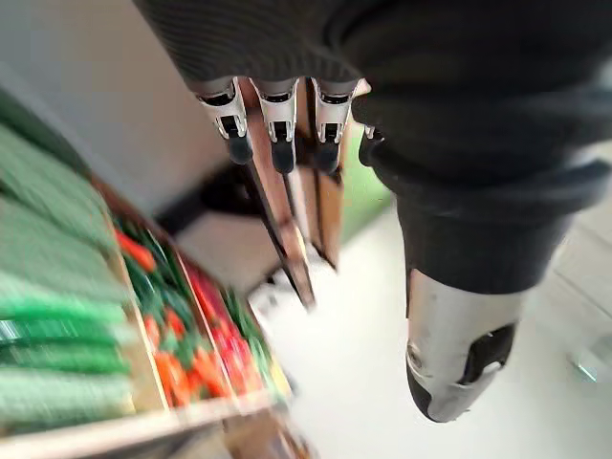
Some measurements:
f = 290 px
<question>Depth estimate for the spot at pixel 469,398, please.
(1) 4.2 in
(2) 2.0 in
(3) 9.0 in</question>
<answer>1</answer>
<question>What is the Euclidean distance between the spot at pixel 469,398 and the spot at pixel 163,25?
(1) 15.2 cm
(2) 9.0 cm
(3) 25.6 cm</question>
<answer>1</answer>
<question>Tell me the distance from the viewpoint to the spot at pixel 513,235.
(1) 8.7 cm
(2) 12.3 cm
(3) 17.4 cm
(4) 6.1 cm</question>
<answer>4</answer>
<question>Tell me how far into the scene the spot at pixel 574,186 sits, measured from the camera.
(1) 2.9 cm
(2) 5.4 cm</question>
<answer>2</answer>
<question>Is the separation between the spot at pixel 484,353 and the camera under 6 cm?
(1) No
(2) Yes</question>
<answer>1</answer>
